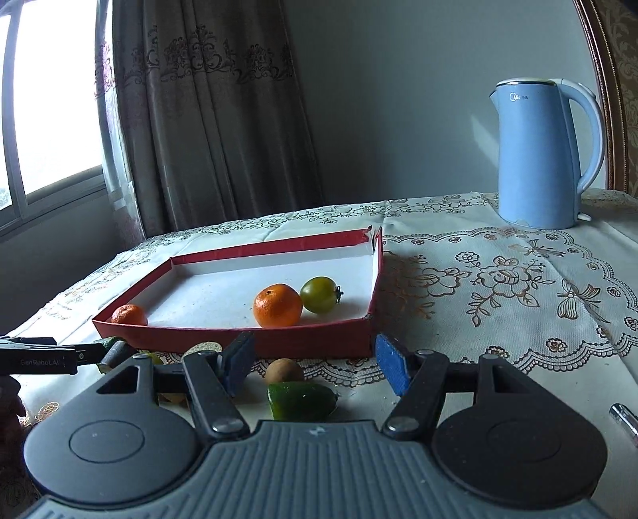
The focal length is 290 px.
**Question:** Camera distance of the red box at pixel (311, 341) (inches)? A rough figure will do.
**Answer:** 8

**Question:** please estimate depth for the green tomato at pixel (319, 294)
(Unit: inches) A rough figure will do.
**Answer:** 10

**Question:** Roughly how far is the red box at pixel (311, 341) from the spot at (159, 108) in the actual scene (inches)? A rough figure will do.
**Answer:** 36

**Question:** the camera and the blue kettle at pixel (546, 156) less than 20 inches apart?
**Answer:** Yes

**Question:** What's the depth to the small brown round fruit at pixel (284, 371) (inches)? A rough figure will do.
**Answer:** 7

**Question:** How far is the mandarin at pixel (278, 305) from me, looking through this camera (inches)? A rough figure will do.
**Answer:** 10

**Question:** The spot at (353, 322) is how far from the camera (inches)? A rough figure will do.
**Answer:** 8

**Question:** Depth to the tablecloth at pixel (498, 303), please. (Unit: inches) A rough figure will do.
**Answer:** 9

